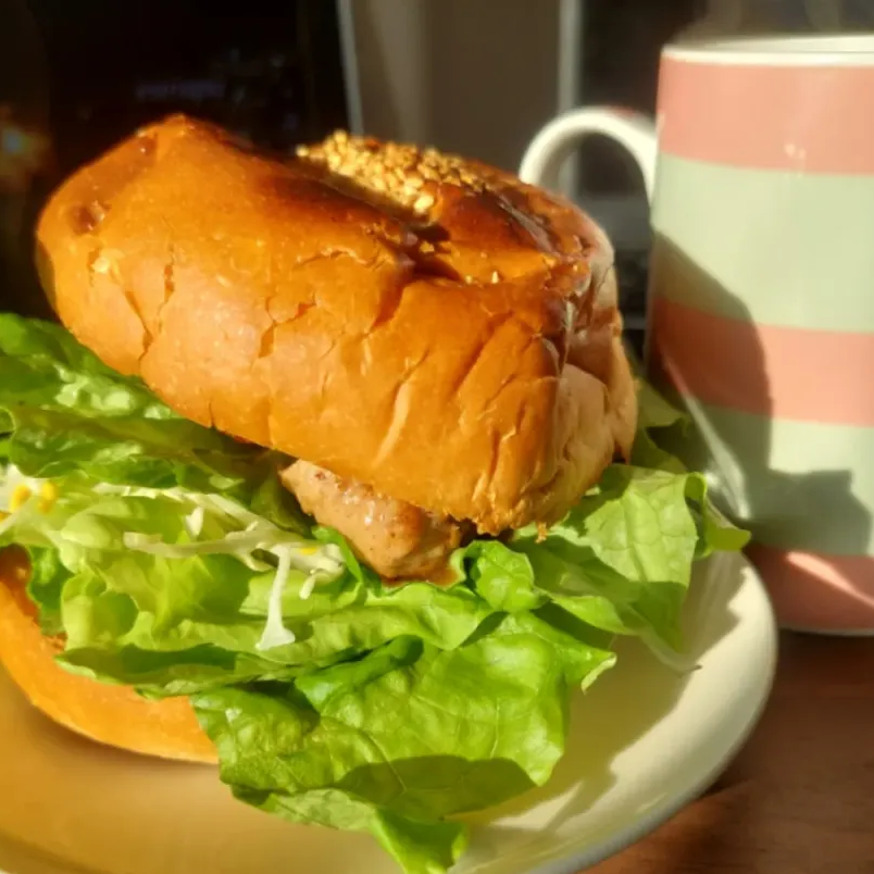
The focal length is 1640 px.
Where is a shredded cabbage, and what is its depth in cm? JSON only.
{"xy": [273, 607], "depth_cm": 30.2}
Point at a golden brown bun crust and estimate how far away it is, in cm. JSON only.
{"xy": [351, 312], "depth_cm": 27.6}
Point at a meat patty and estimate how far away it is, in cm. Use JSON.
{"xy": [376, 523], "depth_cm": 30.4}
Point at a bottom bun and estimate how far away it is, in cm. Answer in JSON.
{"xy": [74, 689], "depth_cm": 31.4}
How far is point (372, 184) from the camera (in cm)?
32.0
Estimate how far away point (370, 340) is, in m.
0.276
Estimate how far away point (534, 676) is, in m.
0.301
